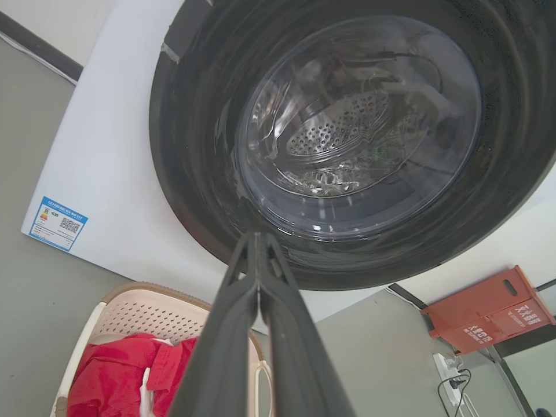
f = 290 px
<question>Guess how far the orange-red crate near (488, 309) is from the lens.</question>
<answer>Roughly 1261 mm from the viewpoint.</answer>
<question>Guess how far the point at (147, 29) is from the lens.</question>
<answer>Roughly 253 mm from the viewpoint.</answer>
<question>Guess how far the point at (291, 134) is from the lens.</question>
<answer>Roughly 380 mm from the viewpoint.</answer>
<question>Guess how far the point at (488, 141) is from the lens.</question>
<answer>Roughly 349 mm from the viewpoint.</answer>
<question>Guess how far the point at (329, 169) is from the lens.</question>
<answer>Roughly 429 mm from the viewpoint.</answer>
<question>Guess how far the point at (522, 301) is from the lens.</question>
<answer>Roughly 1206 mm from the viewpoint.</answer>
